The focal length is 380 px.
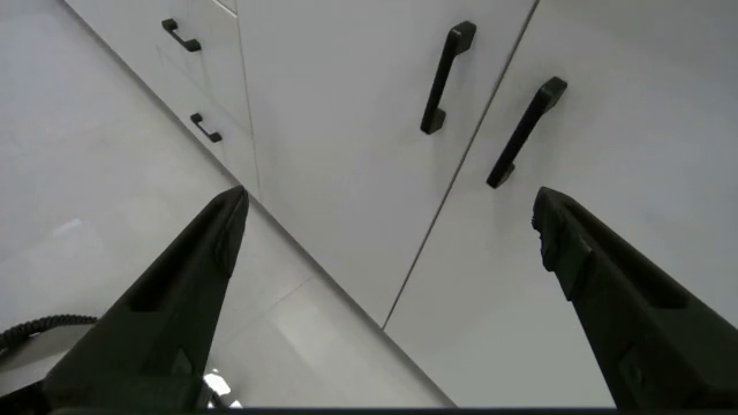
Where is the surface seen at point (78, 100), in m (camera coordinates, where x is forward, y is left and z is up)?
(1.140, 0.875, 0.322)

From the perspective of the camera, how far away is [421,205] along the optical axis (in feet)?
1.42

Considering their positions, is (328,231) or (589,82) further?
(328,231)

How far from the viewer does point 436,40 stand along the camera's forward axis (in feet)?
1.01

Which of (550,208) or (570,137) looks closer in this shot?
(550,208)

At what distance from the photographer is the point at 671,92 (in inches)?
8.24

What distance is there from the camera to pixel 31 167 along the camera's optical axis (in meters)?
0.98

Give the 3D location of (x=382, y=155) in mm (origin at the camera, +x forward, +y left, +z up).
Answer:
(442, -20, 60)

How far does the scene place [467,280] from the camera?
0.44m

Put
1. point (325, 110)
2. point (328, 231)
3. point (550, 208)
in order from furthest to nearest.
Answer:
point (328, 231) > point (325, 110) > point (550, 208)

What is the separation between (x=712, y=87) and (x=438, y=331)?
43.8 cm

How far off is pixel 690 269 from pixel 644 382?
23.8 cm

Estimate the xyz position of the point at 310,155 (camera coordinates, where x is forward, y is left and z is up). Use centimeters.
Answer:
(57.1, 8.2, 7.7)

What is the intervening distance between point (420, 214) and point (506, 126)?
0.17m

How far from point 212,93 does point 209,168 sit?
343 mm

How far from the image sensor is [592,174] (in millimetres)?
266

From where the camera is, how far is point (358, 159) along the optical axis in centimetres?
48.4

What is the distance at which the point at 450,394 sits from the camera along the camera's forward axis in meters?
0.62

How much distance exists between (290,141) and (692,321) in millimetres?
576

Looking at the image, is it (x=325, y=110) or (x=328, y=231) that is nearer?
(x=325, y=110)

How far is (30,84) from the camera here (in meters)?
1.16

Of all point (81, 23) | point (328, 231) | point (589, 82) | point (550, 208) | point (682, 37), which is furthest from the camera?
point (81, 23)

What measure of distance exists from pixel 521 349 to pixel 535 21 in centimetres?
34.1
